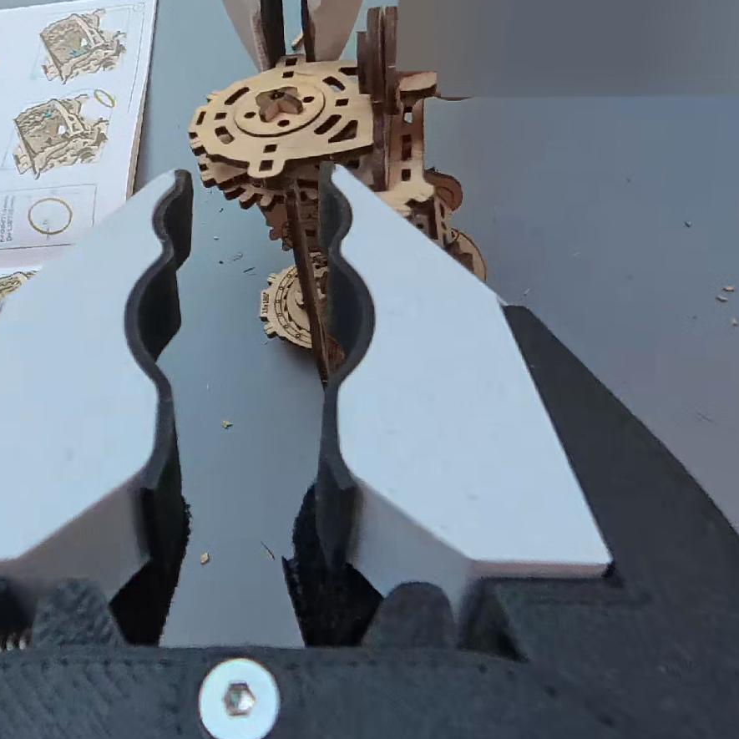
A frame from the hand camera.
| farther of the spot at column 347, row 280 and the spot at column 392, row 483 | the spot at column 347, row 280 |
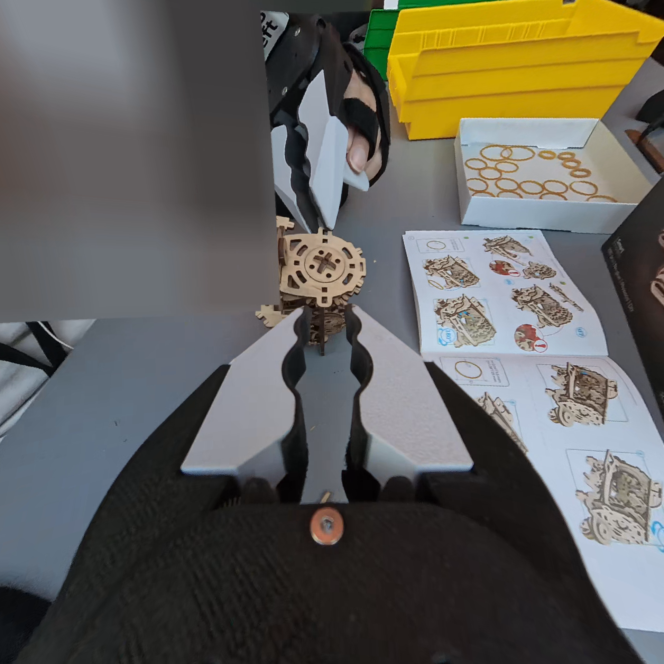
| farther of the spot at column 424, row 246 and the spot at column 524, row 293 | the spot at column 424, row 246 |
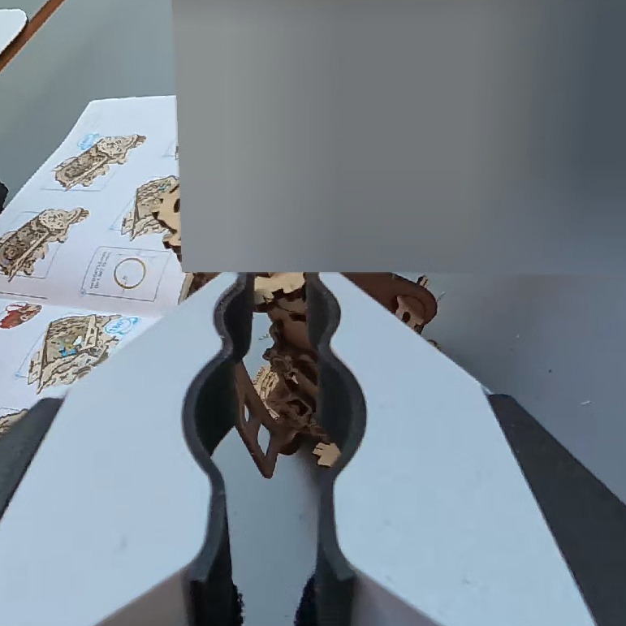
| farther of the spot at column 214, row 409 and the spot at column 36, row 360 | the spot at column 36, row 360 |
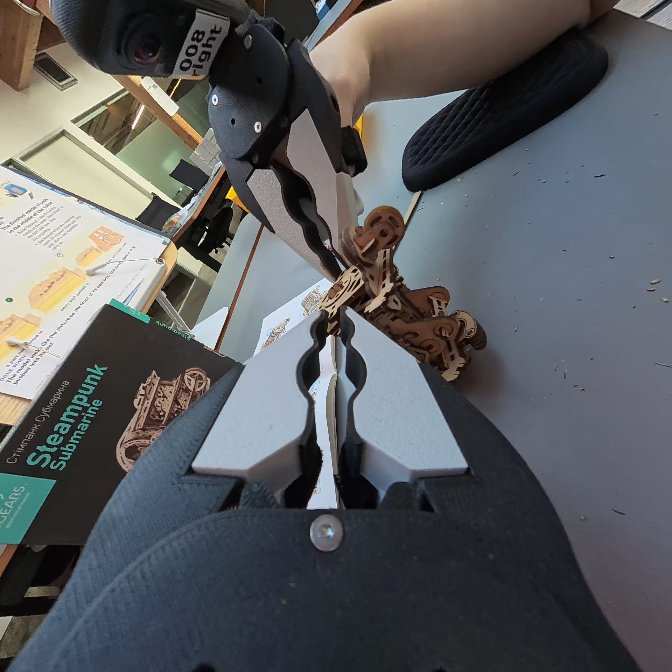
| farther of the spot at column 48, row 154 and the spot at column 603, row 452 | the spot at column 48, row 154 |
